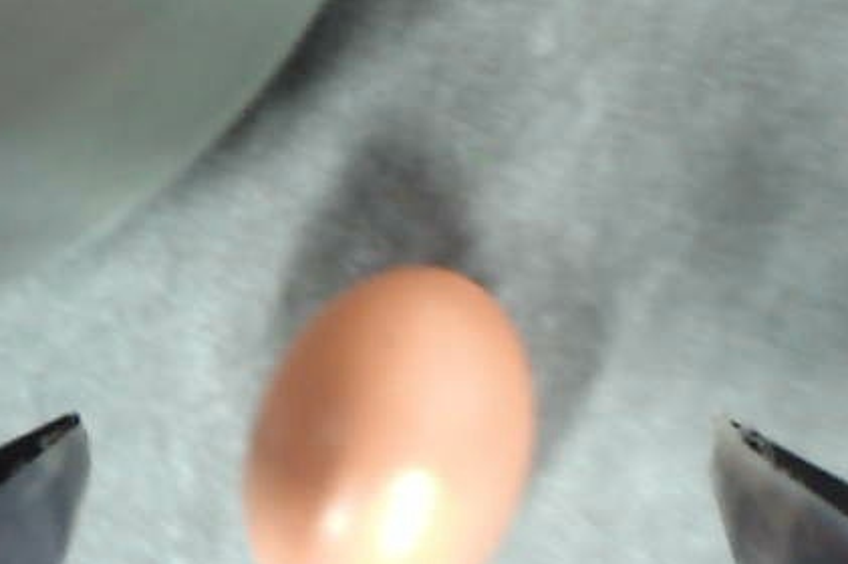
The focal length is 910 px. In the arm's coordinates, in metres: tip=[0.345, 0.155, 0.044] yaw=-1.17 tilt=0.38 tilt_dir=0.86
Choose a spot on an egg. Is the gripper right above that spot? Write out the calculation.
Egg: pixel (391, 440)
Spot straight below the gripper: (418, 440)
Error right in the image: about -0.003 m
Error up in the image: about 0.001 m
Image right, in the arm's axes = (cos(yaw), sin(yaw)) = (cos(-1.17), sin(-1.17)) = (0.390, -0.921)
Image up, in the arm's axes = (-sin(yaw), cos(yaw)) = (0.921, 0.390)
Move = error right * image right + error up * image up = -0.003 * (0.390, -0.921) + 0.001 * (0.921, 0.390) = (0.000, 0.003) m
New position = tip + move = (0.345, 0.155) + (0.000, 0.003) = (0.345, 0.158) m
Length of the move = sqrt(0.000^2 + 0.003^2) = 0.003 m
Lined up (within 0.02 m)? 0.003 < 0.02, so yes
